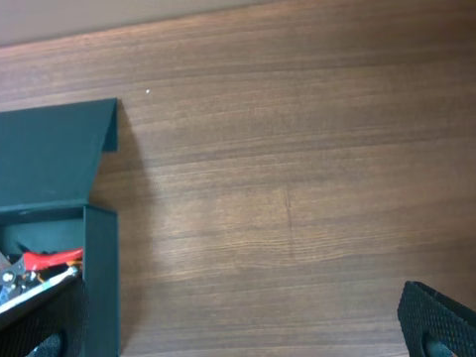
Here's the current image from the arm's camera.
The lid never gets reached by a sideways scan starting at the image centre if the scan goes which way, right or left?
Right.

To centre the lid by trimming the frame, which side should I trim, left or right?
Right.

